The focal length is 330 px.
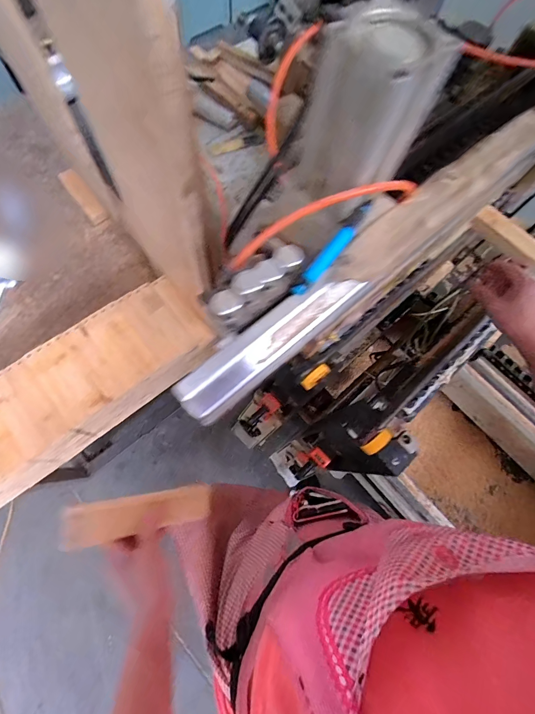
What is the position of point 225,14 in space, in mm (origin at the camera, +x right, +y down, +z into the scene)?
(-223, -1779, 1620)

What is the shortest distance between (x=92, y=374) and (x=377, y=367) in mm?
799

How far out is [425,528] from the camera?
272 millimetres

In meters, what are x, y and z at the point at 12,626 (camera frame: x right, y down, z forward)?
(-0.872, 0.917, 1.116)

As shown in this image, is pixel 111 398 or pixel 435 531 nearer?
pixel 435 531

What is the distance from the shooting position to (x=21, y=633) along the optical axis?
1120 millimetres

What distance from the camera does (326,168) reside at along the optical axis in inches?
10.72

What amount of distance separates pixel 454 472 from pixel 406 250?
1410 mm

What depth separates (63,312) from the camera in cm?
80.4

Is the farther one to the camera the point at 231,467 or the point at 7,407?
the point at 231,467

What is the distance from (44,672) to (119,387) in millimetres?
1209

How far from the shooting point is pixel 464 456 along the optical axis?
4.756 ft

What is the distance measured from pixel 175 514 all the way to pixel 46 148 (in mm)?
1054

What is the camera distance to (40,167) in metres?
0.89

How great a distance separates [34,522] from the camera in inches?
46.67

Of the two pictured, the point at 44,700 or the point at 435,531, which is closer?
the point at 435,531

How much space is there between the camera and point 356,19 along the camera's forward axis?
201 millimetres

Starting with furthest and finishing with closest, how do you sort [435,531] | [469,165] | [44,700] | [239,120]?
[44,700] > [239,120] > [469,165] > [435,531]

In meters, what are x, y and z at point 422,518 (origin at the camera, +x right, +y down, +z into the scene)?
(0.491, 0.512, 1.073)

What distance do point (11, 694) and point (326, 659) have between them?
1556 millimetres

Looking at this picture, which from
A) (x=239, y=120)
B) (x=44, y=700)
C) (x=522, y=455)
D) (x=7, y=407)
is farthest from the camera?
(x=522, y=455)

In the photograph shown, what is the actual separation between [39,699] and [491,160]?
182.9 centimetres

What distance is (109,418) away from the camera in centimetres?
66.4
